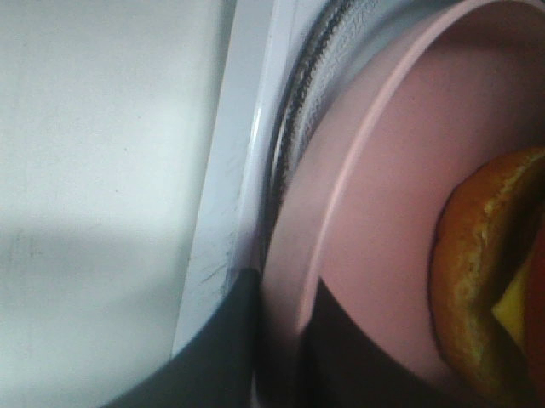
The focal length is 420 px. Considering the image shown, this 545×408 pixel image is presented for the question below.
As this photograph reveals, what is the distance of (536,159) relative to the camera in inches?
5.76

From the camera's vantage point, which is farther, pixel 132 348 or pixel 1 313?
pixel 132 348

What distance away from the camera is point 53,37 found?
145 millimetres

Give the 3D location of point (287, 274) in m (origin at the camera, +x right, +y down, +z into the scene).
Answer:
(0.003, 0.019, 0.092)

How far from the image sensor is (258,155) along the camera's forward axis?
138mm

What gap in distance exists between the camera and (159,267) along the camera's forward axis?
0.561 ft

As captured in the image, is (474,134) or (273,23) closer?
(273,23)

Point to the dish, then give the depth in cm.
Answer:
(374,213), 14.5 cm

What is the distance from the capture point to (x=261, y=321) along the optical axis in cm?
9.7

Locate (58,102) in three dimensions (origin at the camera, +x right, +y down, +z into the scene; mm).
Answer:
(-74, -29, 147)

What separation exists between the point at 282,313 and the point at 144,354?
10.3cm

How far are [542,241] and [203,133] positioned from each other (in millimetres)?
127

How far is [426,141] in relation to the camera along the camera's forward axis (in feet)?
0.497

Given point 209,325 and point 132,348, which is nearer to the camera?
point 209,325

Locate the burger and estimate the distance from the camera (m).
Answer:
[477, 280], 0.147 m

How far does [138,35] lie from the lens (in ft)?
0.528

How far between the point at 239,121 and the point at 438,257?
0.286 ft

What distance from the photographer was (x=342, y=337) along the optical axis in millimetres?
82

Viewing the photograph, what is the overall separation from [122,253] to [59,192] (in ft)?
0.105
